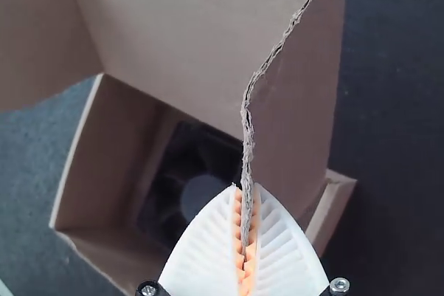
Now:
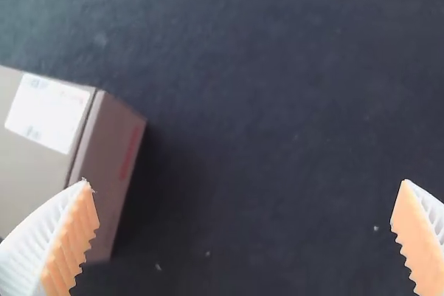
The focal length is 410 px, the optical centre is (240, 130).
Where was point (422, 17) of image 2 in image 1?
out of view
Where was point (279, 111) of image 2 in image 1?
out of view
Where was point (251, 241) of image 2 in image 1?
out of view
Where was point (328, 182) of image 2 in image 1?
out of view
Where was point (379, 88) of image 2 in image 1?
out of view
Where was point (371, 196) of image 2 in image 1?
out of view
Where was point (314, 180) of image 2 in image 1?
out of view
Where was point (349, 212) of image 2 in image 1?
out of view
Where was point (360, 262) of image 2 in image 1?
out of view
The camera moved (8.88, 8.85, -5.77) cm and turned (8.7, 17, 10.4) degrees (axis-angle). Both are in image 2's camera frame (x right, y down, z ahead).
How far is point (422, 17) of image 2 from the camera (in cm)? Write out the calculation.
Same point in image 1: out of view, so can't triangulate
Depth by eye ≈ 33.6 cm
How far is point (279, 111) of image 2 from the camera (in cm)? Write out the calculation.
Same point in image 1: out of view, so can't triangulate
Depth by eye ≈ 33.0 cm
